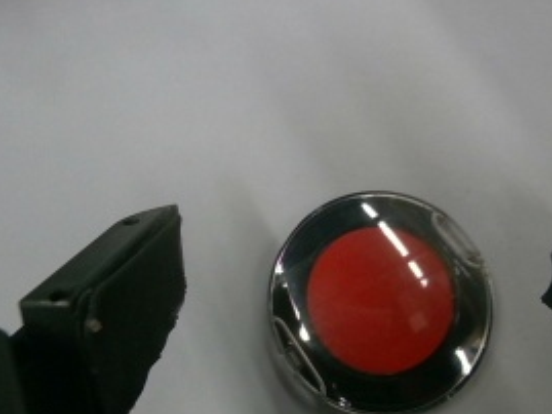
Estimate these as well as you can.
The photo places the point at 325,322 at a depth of 120 millimeters.
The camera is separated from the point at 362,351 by 117 millimeters.
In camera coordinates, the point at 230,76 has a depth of 160 millimeters.
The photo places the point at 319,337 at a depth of 120 millimeters.
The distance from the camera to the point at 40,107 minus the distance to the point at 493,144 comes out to 24 millimeters.
